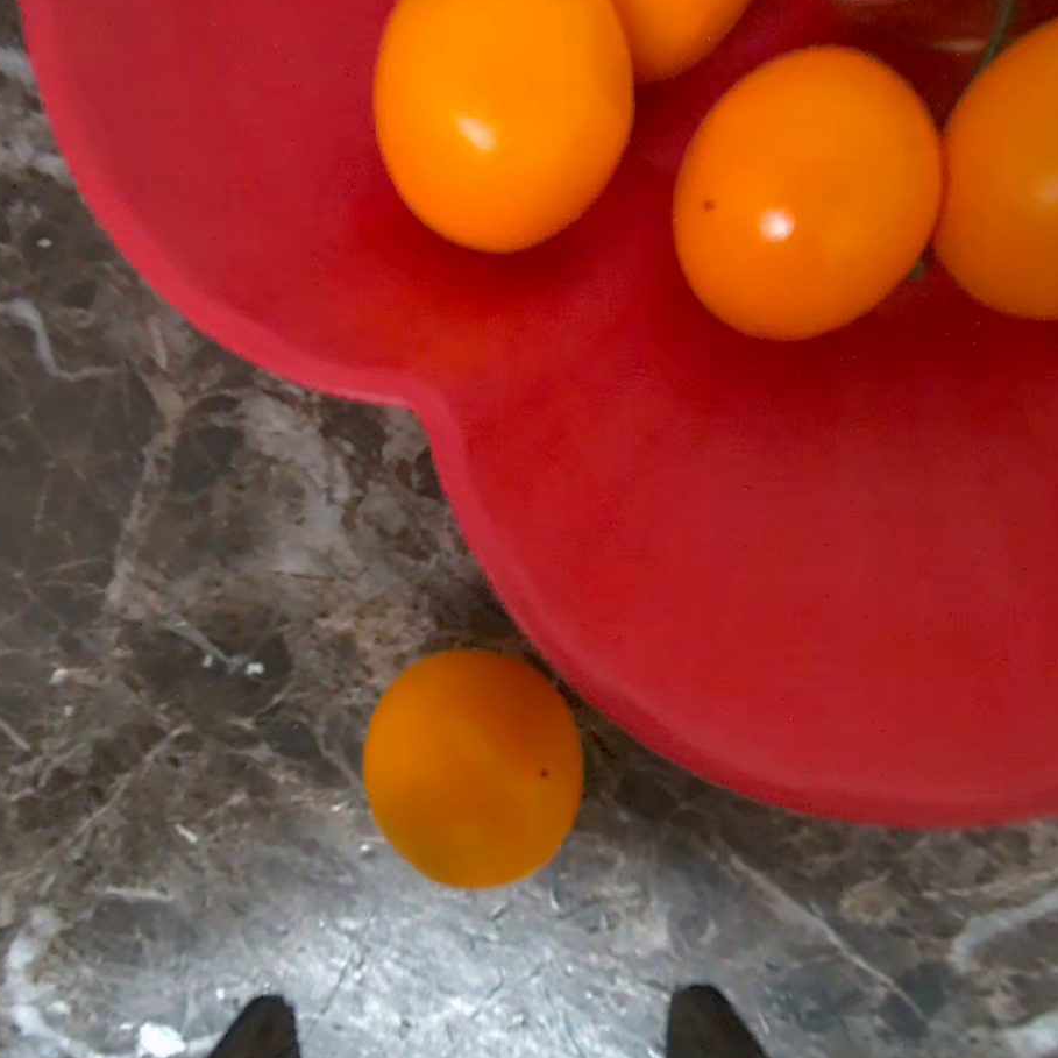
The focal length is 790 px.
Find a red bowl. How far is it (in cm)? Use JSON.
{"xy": [932, 567], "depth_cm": 8.7}
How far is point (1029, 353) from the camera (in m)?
0.108
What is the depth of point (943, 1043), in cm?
12.6
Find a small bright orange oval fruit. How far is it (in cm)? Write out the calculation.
Position in the image: (475, 736)
Edges: (363, 769), (581, 769)
Span in the image = 581 - 363 = 218 px
Physical span: about 3.1 cm
Depth = focal length * physical span / span in the image = 790 * 3.1 / 218 = 11.2 cm
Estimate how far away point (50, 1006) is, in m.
0.154
